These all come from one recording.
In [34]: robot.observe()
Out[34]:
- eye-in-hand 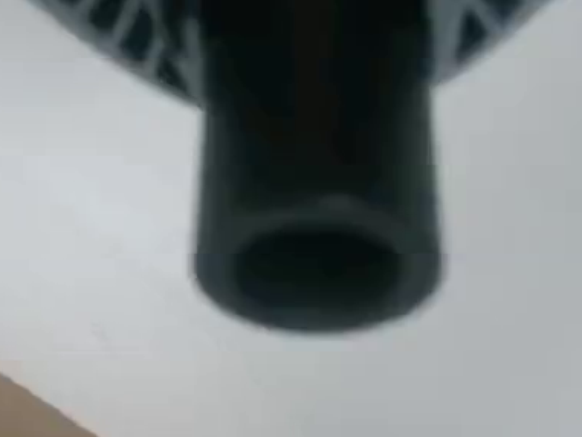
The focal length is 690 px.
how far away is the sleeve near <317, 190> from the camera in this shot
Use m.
The range from the camera to the sleeve near <317, 190> is 0.065 m.
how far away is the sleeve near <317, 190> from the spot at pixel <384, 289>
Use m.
distance from the spot at pixel <384, 289> to the sleeve near <317, 190> is roughly 0.016 m
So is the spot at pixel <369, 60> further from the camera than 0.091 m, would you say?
no
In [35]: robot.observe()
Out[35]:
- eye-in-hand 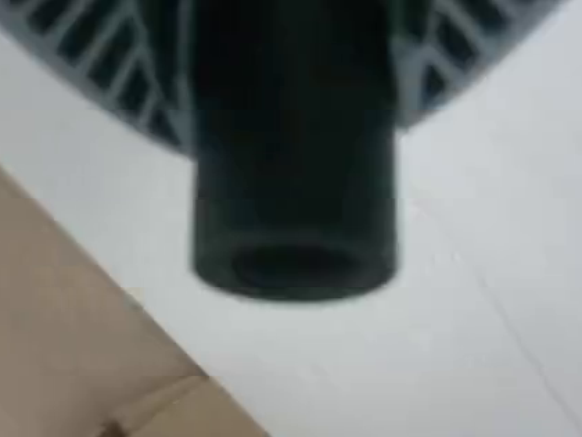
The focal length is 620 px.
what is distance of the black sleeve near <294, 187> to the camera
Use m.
The depth of the black sleeve near <294, 187> is 0.058 m.
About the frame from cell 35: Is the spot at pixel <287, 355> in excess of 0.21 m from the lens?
yes
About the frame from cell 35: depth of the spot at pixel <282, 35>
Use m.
The camera is separated from the spot at pixel <282, 35> by 0.061 m.
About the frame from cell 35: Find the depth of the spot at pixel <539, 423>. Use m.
The distance between the lens and the spot at pixel <539, 423> is 0.318 m.
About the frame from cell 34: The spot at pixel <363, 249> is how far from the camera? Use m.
The distance between the camera and the spot at pixel <363, 249> comes out to 0.078 m.
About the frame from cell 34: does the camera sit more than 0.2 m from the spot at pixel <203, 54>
no
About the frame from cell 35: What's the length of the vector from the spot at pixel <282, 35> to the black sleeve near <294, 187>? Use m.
The straight-line distance between the spot at pixel <282, 35> and the black sleeve near <294, 187> is 0.015 m.
